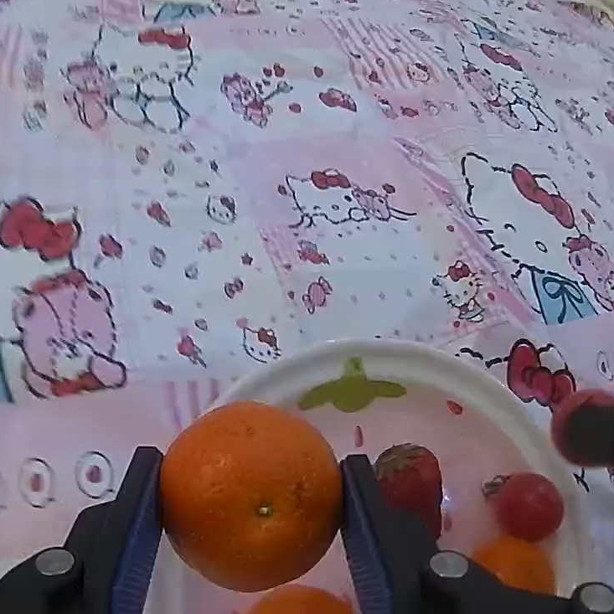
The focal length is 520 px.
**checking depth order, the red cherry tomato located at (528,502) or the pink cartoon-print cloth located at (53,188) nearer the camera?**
the red cherry tomato

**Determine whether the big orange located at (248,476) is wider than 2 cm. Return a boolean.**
true

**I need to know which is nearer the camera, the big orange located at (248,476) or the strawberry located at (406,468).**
the big orange

